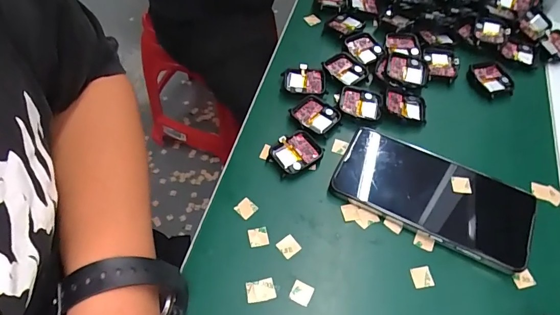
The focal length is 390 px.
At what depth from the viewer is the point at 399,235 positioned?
32.8 centimetres

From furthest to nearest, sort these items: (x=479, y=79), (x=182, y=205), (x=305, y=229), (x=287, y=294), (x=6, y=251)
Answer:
(x=182, y=205), (x=479, y=79), (x=305, y=229), (x=287, y=294), (x=6, y=251)

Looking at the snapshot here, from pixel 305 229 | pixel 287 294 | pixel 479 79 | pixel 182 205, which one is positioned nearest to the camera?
pixel 287 294

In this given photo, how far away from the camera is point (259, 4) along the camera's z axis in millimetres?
768

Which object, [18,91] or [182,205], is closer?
[18,91]

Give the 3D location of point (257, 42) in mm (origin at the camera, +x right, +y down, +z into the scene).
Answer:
(-45, -230, 787)

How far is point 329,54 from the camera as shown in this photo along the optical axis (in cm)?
42.9

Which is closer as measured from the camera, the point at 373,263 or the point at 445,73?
the point at 373,263

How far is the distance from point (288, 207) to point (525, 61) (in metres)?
0.327

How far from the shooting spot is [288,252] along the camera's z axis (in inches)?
12.47

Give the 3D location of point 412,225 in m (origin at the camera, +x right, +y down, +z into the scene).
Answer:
(0.109, 0.056, 0.324)

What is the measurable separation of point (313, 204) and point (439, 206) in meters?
0.107

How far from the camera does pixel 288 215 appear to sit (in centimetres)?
33.4

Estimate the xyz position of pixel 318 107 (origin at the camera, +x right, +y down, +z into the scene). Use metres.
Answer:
(0.038, -0.050, 0.390)

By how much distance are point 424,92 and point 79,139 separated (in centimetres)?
32.5

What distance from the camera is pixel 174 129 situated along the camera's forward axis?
43.81 inches

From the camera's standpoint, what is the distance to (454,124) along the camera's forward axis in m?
0.411

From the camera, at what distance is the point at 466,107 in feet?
1.364

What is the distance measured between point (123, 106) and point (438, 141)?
0.305 meters

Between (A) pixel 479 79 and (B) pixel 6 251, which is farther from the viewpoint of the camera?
(A) pixel 479 79

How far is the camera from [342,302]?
297 mm

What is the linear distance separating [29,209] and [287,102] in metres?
0.251

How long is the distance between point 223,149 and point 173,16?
412 mm
